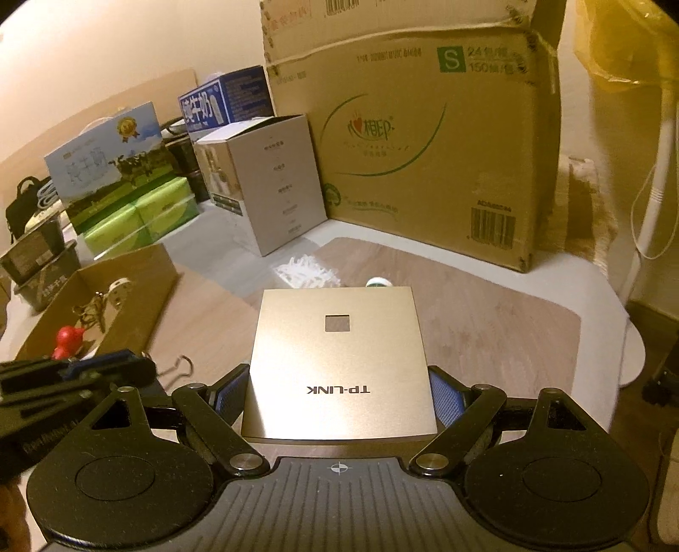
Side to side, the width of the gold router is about 7.4 cm.
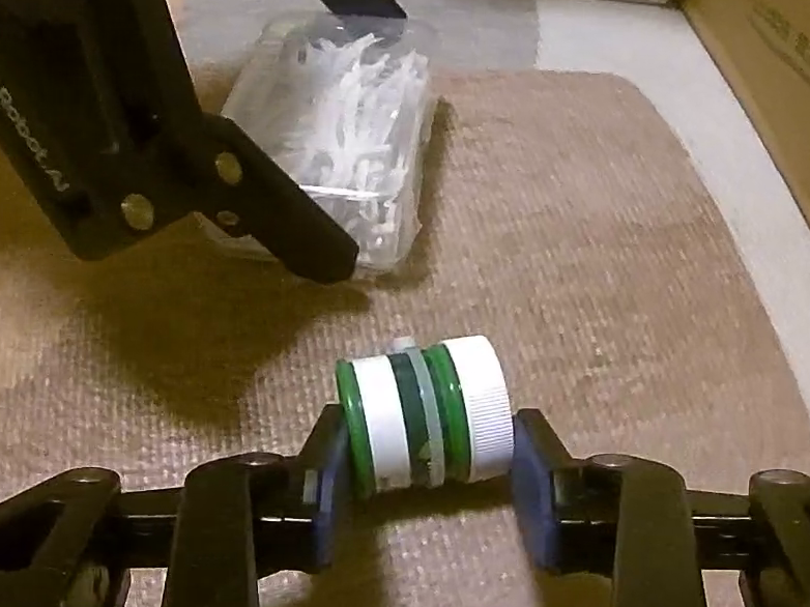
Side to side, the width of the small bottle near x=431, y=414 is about 2.9 cm.
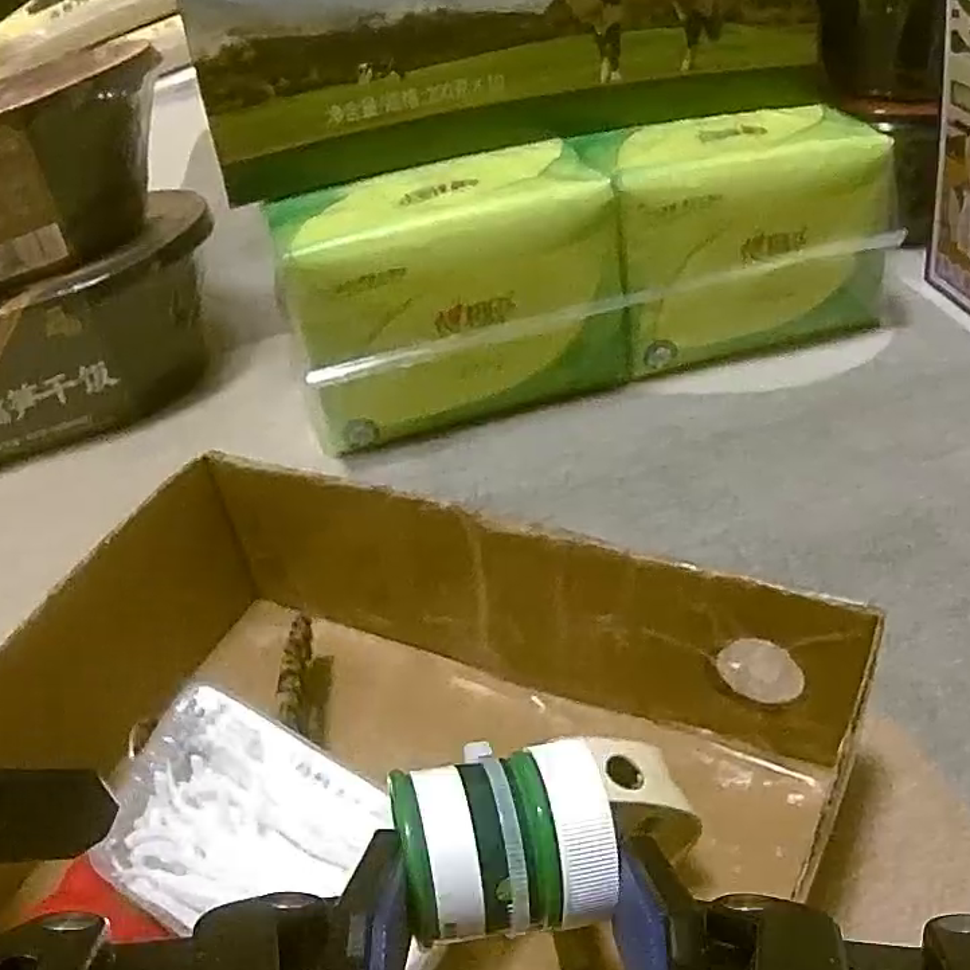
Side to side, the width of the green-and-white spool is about 2.9 cm.
